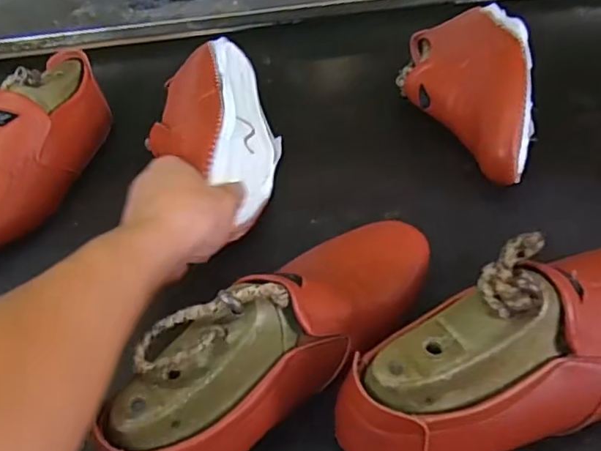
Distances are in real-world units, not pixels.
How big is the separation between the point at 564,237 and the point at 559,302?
0.607 ft

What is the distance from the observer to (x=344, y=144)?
58.5cm

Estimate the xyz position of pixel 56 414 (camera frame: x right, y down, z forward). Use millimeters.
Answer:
(-105, 81, 234)

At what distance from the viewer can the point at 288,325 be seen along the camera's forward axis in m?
0.33

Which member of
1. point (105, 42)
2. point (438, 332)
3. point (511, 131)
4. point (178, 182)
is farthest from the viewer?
point (105, 42)

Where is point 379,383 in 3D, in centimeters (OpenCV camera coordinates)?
(3.9, 8.1, 30.6)

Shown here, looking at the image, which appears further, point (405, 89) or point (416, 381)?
point (405, 89)

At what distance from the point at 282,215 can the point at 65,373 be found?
11.62 inches

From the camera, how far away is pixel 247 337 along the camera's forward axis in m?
0.31

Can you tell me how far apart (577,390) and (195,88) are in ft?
1.31

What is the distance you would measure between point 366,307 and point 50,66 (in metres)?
0.43

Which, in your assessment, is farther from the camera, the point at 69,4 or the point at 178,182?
the point at 69,4

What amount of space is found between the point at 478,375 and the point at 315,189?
0.26 meters

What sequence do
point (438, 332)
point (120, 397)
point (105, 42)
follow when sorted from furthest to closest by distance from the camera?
point (105, 42) → point (438, 332) → point (120, 397)

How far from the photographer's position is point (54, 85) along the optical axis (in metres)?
0.55

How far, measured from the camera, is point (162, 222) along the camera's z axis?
1.146 ft

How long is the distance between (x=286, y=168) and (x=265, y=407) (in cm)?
27.4

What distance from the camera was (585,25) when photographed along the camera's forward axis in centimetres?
78.1

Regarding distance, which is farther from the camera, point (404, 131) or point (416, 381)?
point (404, 131)

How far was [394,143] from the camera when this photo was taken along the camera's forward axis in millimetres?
589

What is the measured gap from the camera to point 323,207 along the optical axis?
1.721 feet

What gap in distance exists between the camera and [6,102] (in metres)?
0.50

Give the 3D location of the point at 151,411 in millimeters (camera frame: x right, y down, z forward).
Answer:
(-77, 96, 287)
